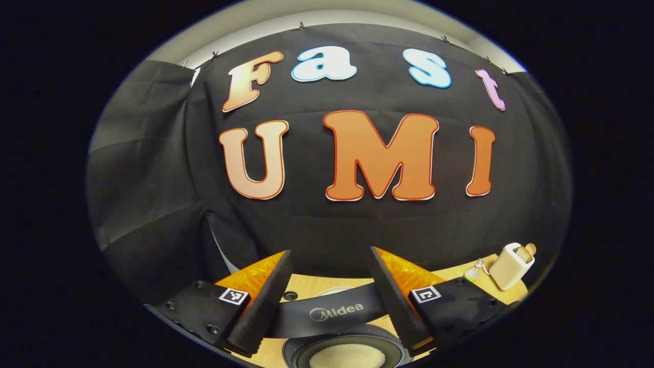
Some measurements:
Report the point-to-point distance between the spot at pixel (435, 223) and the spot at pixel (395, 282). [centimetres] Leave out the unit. 51.8
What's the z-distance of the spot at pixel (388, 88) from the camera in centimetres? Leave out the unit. 42.0
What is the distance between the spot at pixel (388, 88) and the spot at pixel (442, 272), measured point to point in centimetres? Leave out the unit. 84.4
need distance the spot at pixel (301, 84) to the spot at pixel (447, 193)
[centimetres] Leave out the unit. 66.6
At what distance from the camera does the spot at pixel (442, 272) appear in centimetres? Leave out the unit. 48.1
